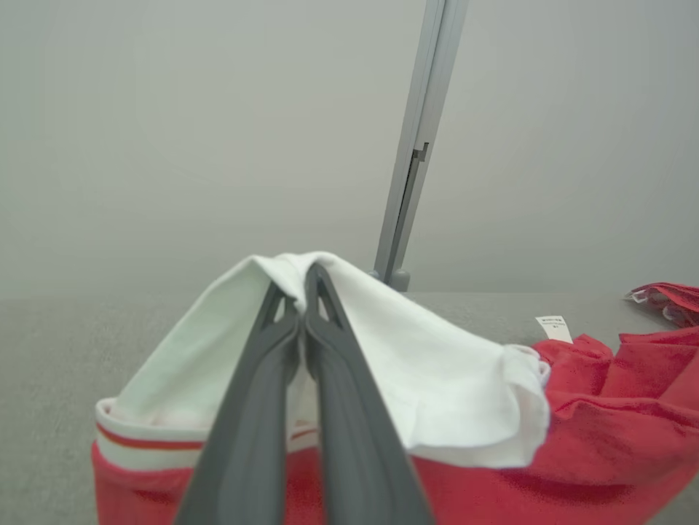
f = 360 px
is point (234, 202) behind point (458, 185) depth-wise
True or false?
false
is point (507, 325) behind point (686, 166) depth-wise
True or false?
false
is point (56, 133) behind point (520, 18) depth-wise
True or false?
false
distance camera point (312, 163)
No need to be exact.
60 cm from the camera.
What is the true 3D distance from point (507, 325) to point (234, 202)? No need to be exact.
Just about 45 cm.
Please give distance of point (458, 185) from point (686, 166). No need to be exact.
Around 51 cm, point to point.
